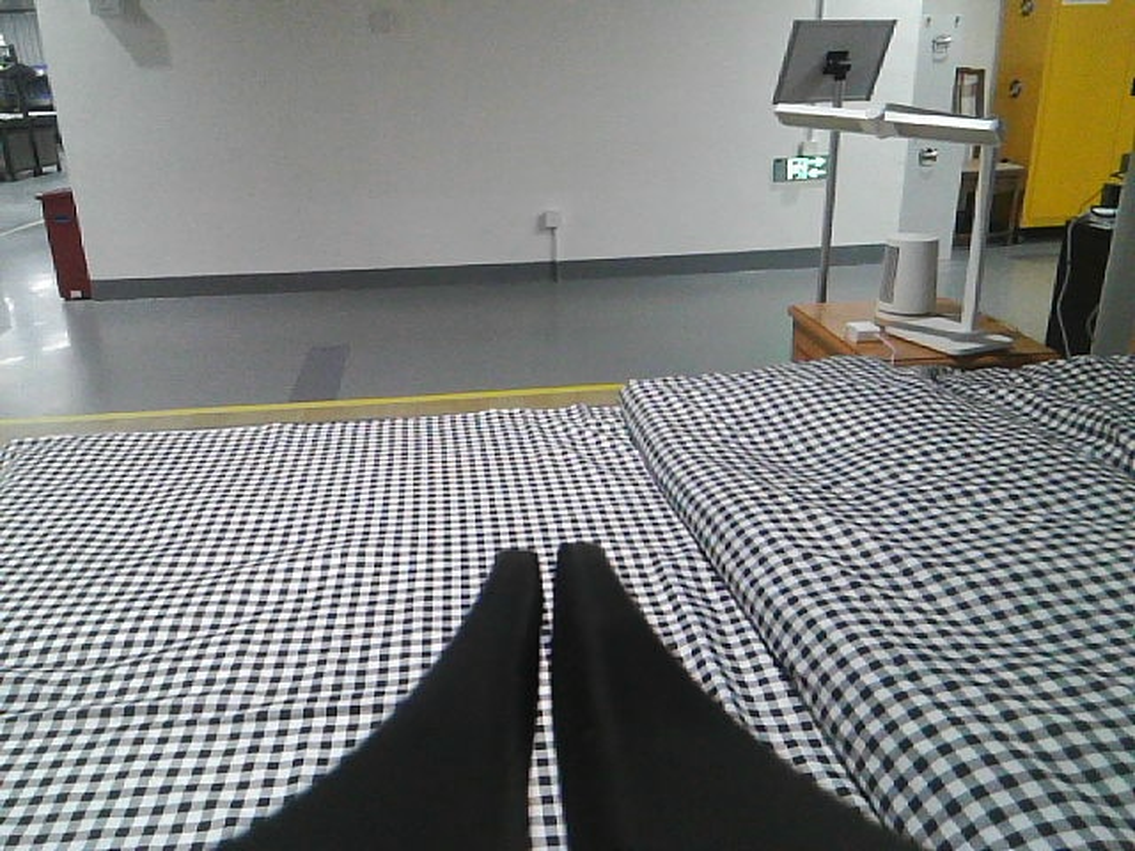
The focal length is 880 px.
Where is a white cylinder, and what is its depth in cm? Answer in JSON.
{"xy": [908, 293], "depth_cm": 197.6}
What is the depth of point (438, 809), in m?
0.062
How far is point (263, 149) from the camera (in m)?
4.395
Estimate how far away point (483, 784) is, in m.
0.066
